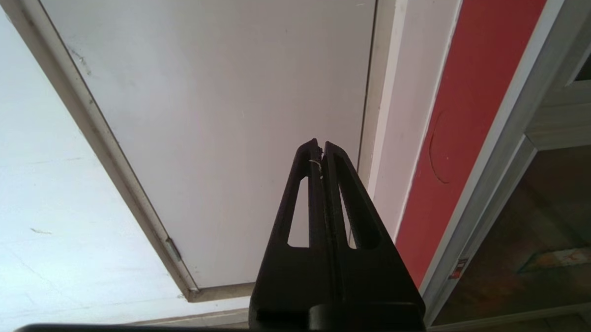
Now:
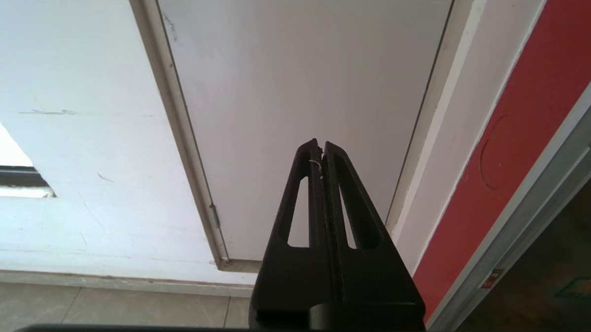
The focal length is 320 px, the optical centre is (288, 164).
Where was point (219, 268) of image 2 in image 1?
[188, 300]
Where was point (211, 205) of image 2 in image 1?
[167, 239]
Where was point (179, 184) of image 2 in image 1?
[126, 224]
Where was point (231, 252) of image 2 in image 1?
[200, 282]
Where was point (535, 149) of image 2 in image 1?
[477, 141]
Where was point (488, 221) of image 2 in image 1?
[446, 215]
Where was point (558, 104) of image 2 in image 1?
[490, 95]
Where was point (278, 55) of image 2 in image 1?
[207, 77]
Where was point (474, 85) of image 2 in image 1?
[411, 82]
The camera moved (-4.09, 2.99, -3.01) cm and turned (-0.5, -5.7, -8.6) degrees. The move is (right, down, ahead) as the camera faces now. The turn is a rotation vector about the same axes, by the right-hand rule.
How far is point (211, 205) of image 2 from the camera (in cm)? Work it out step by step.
Same point in image 1: (167, 239)
Lens distortion: small
With the camera's turn undone = (167, 239) rotated by (0.5, 5.7, 8.6) degrees = (193, 218)
Shift in x = 193 - 211 = -18 px
Pixels from centre = 193 - 288 = -95 px
Depth = (focal length × move right - pixels from centre × move ahead) / shift = (320 × (-4.09) - (-95) × (-3.01)) / (-18) = (-1308.8 - 285.95) / (-18) = -1594.75 / (-18) = 88.6 cm
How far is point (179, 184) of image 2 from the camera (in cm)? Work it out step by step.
Same point in image 1: (126, 224)
Lens distortion: small
With the camera's turn undone = (126, 224) rotated by (0.5, 5.7, 8.6) degrees = (158, 197)
Shift in x = 158 - 179 = -21 px
Pixels from centre = 158 - 288 = -130 px
Depth = (focal length × move right - pixels from centre × move ahead) / shift = (320 × (-4.09) - (-130) × (-3.01)) / (-21) = (-1308.8 - 391.3) / (-21) = -1700.1 / (-21) = 81.0 cm
